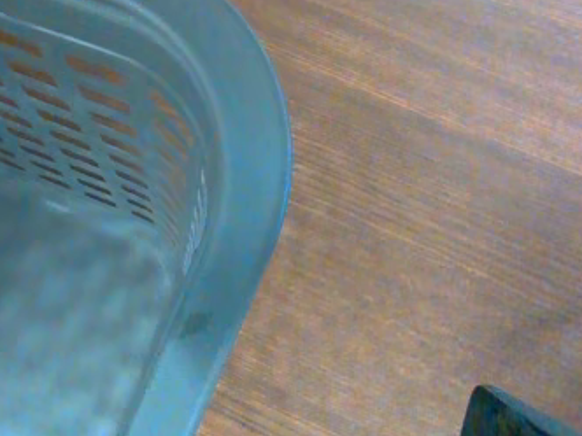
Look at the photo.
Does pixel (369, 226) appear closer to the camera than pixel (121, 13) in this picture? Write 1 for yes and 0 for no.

0

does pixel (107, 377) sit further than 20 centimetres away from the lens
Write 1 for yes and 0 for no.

1

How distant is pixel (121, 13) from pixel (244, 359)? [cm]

30.7 centimetres

